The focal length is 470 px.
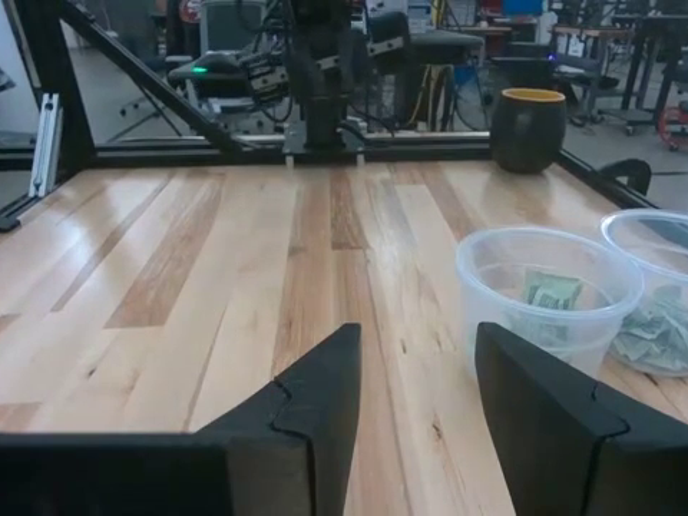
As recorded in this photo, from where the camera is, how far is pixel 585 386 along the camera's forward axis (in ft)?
0.235

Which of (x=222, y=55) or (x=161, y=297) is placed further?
(x=222, y=55)

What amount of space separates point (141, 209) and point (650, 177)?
65.3 centimetres

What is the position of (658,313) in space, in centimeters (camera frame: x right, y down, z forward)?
(19.3, 3.4, 27.2)

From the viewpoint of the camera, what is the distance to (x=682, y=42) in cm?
334.4

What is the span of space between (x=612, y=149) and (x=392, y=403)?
365.4 cm

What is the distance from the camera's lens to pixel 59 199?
602mm

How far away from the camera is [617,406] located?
2.52 inches

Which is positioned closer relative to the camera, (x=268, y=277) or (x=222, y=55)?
(x=268, y=277)

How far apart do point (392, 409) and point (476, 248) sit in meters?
0.117

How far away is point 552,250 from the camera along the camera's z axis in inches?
12.12

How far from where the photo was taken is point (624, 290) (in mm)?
263

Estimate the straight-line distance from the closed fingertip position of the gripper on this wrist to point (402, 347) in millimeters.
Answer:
238

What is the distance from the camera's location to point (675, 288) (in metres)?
0.260

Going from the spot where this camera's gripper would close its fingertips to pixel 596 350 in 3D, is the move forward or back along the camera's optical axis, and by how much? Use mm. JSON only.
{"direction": "forward", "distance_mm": 140}

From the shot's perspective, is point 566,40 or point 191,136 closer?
point 191,136

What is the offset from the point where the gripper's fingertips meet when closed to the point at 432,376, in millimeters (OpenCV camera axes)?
(42, 61, 206)

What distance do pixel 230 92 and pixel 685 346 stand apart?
113.7cm

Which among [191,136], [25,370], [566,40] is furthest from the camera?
[566,40]

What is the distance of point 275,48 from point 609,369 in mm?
452

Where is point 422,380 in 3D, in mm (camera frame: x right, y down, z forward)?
(53, 83, 312)

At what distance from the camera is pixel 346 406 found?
0.265 feet

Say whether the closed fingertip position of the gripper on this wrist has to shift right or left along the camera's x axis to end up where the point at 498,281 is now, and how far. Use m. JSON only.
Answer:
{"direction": "right", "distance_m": 0.089}

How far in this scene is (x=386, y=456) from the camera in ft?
0.861

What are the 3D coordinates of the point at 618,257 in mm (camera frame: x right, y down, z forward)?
(167, 0, 273)

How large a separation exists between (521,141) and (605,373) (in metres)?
0.409

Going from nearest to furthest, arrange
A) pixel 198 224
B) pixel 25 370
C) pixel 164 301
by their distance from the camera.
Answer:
1. pixel 25 370
2. pixel 164 301
3. pixel 198 224
